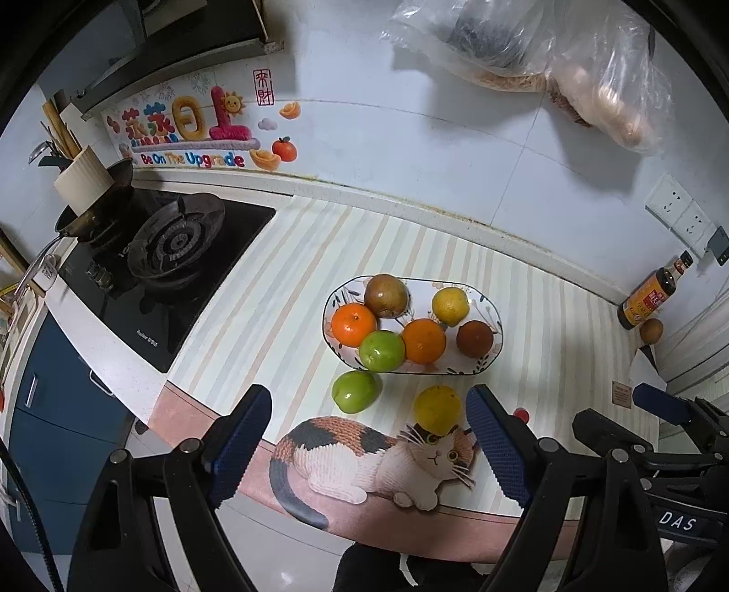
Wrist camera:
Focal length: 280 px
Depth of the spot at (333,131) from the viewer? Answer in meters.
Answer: Estimated at 0.453m.
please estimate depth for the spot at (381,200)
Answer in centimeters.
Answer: Approximately 54.2cm.
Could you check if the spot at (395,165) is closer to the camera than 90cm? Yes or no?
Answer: Yes.
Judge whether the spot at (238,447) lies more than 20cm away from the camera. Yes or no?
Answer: No.
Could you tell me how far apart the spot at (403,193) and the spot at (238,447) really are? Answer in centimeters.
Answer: About 52.5cm apart.
